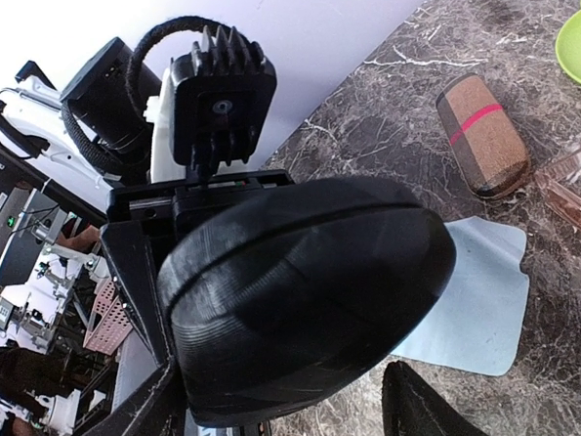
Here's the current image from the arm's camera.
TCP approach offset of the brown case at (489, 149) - 165 mm
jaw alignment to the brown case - Right by 161 mm, up by 33 mm
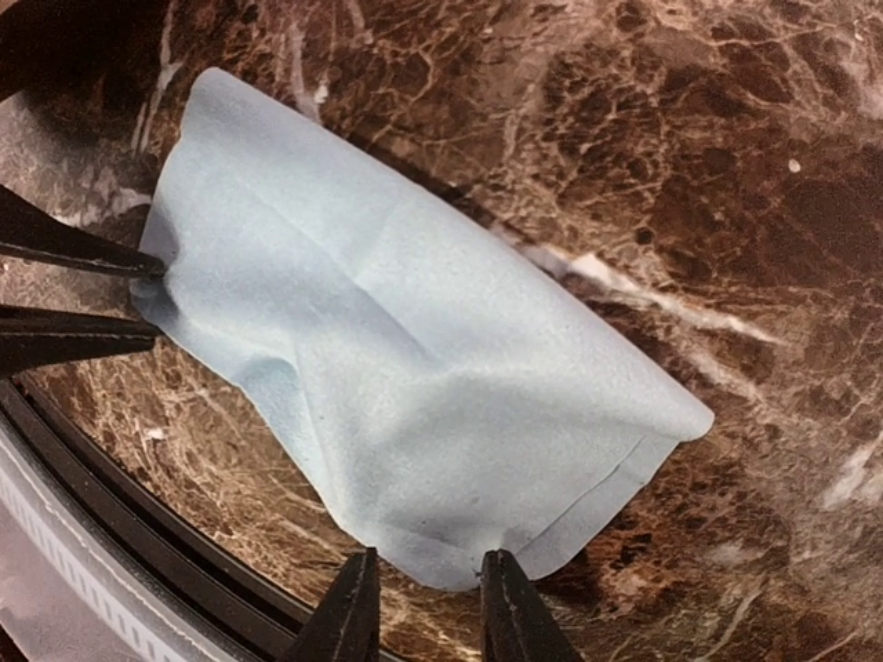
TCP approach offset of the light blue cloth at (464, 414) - 12 mm
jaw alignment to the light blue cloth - Right by 6 mm, up by 34 mm
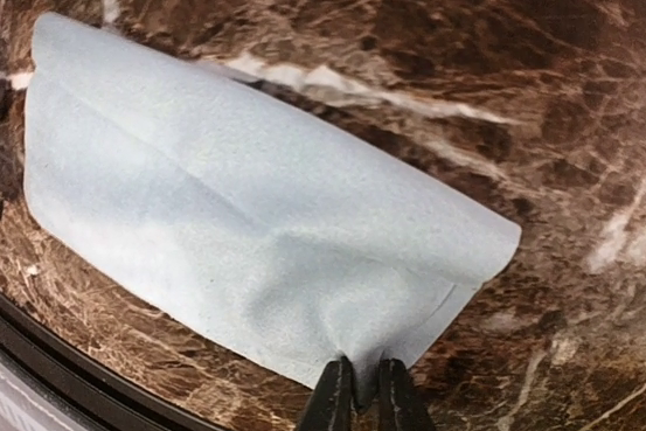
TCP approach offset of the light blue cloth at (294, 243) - 12 mm
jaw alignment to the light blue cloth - Left by 16 mm, up by 34 mm
